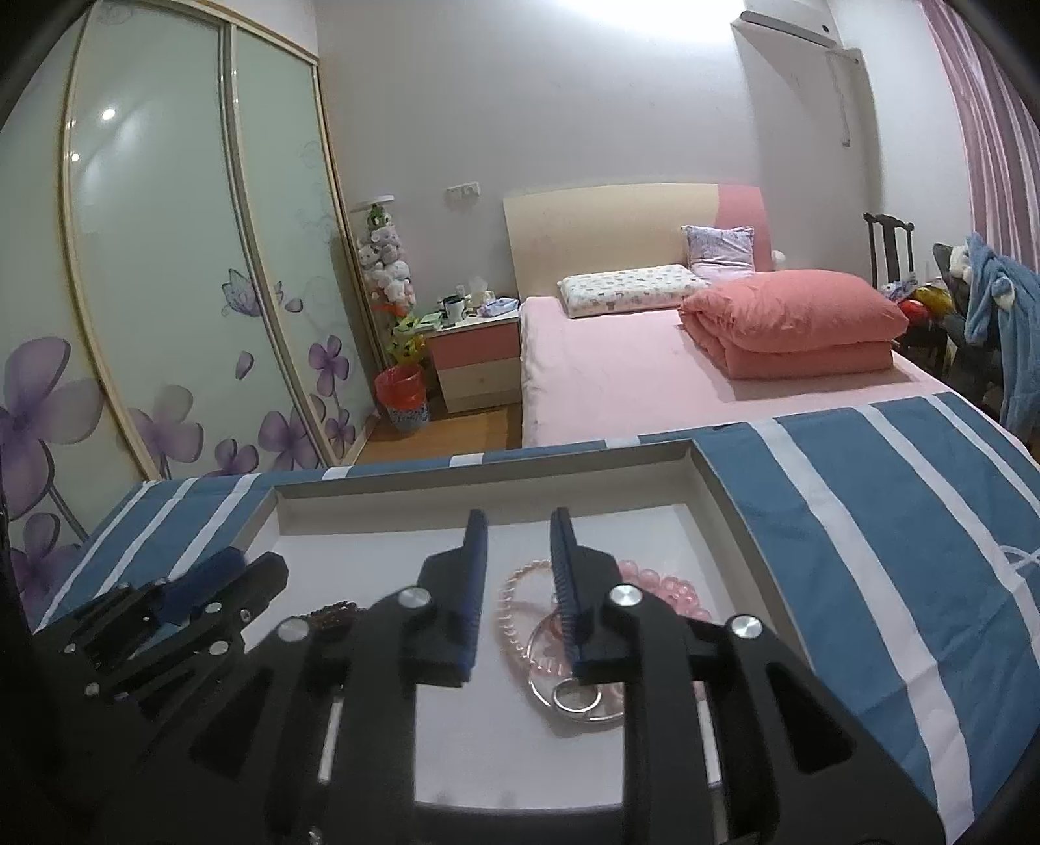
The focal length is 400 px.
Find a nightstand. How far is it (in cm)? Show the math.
Position in the image: (474, 353)
Edge pixels: (470, 317), (485, 407)
Apparent span = √((485 − 470)² + (407 − 317)²) = 91 px
Actual span ≈ 47.0 cm
Depth = focal length × actual span / apparent span = 400 × 47.0 / 91 = 206.6 cm
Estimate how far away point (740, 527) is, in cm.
18.4
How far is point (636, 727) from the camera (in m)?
0.05
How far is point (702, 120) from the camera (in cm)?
157.5
